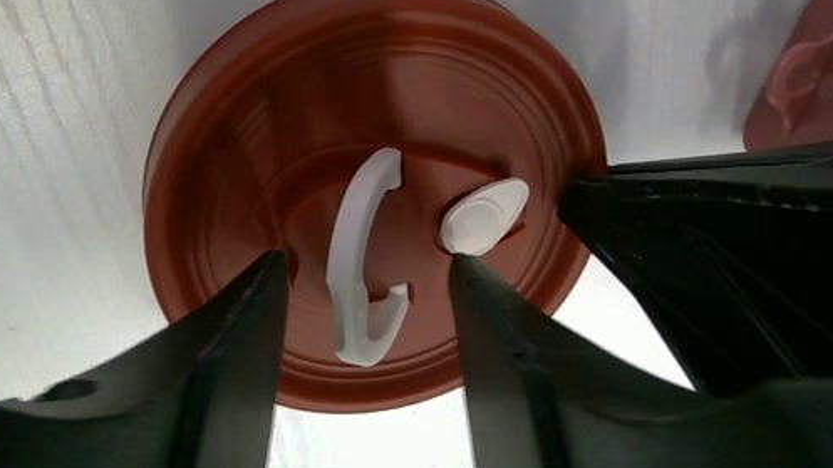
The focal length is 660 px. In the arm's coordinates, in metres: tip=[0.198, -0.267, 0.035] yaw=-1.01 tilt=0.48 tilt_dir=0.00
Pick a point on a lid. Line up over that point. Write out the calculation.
Lid: at (354, 66)
Spot straight below the gripper: (364, 256)
Error right in the image ≈ -0.002 m
Error up in the image ≈ 0.045 m
Image right, in the arm's axes = (cos(yaw), sin(yaw)) = (cos(-1.01), sin(-1.01)) = (0.532, -0.847)
Image up, in the arm's axes = (-sin(yaw), cos(yaw)) = (0.847, 0.532)
Move = error right * image right + error up * image up = -0.002 * (0.532, -0.847) + 0.045 * (0.847, 0.532) = (0.037, 0.026) m
New position = tip + move = (0.198, -0.267) + (0.037, 0.026) = (0.235, -0.241) m
Distance to move = sqrt(0.037^2 + 0.026^2) = 0.045 m
Lined up before the move (within 0.02 m)? 0.045 >= 0.02, so no
